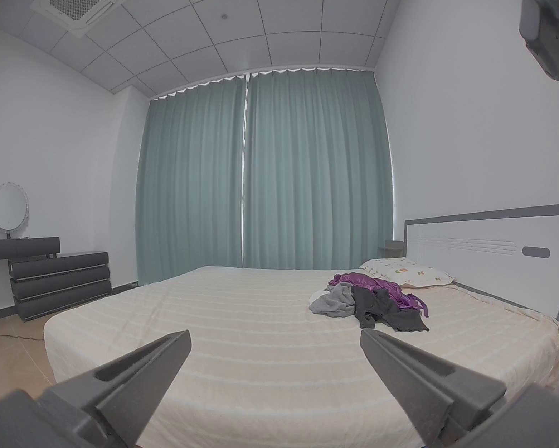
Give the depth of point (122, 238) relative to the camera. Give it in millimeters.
about 1987 mm
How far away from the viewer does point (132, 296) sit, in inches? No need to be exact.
about 30 in
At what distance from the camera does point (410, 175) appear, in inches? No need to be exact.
about 60 in
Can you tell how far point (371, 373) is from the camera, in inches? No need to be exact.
about 13 in
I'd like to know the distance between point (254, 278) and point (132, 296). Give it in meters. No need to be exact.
about 0.79 m
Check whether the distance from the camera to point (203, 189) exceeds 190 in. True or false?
false
